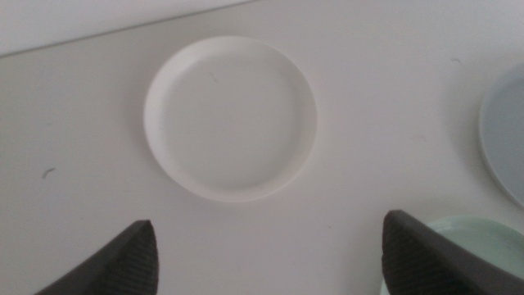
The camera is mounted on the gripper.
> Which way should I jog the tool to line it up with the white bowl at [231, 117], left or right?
Left
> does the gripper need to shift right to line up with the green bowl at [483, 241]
Yes
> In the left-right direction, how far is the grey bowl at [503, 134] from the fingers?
26.9 cm to the right
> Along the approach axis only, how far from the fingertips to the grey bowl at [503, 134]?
Approximately 29.6 cm
